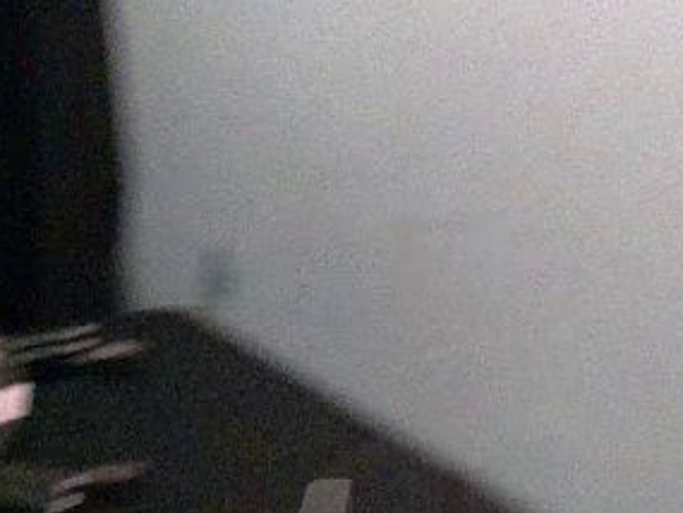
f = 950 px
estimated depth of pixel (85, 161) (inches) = 41.9
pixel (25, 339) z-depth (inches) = 19.0
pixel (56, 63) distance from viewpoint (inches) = 40.5
